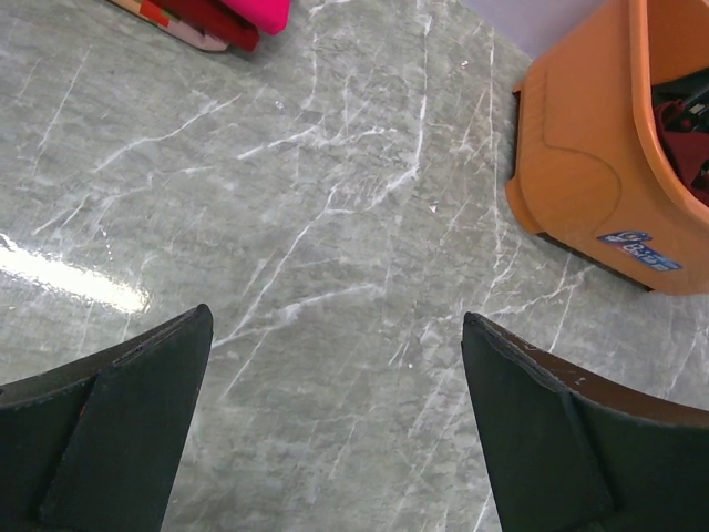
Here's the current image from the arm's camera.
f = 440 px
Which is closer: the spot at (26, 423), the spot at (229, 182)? The spot at (26, 423)
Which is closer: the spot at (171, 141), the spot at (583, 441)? The spot at (583, 441)
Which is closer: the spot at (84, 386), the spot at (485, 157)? The spot at (84, 386)
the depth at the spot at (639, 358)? Around 22.1 in
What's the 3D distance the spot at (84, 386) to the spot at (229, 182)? Around 11.0 in
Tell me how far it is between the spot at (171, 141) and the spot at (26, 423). Around 11.7 in
